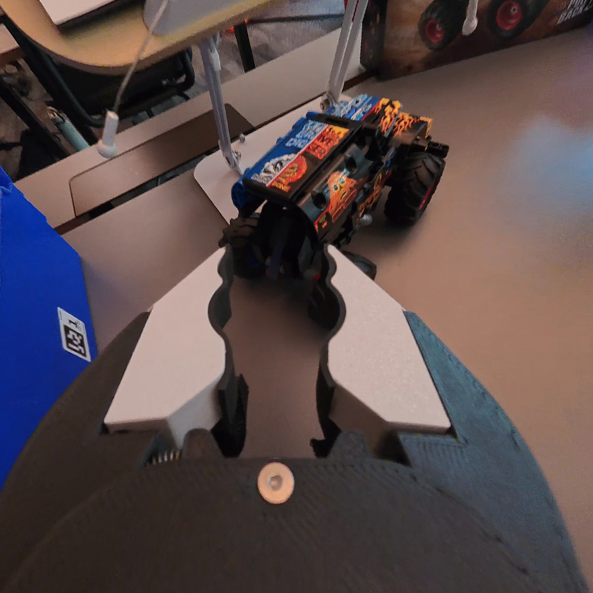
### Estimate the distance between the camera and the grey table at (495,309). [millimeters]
217

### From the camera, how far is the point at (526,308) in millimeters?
215

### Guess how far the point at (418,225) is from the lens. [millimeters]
262

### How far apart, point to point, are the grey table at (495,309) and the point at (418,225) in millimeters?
90

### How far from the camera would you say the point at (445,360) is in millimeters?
80

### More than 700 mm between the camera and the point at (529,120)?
No.

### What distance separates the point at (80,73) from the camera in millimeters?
950

